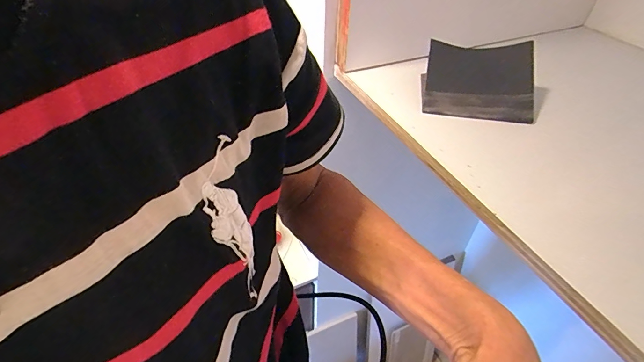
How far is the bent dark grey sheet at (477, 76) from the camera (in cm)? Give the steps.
Edges: (421, 81), (534, 81)
Physical span: about 15.3 cm
Apparent span = 534 - 421 = 113 px
Focal length: about 360 px
Distance from the camera = focal length * physical span / apparent span = 360 * 15.3 / 113 = 48.7 cm
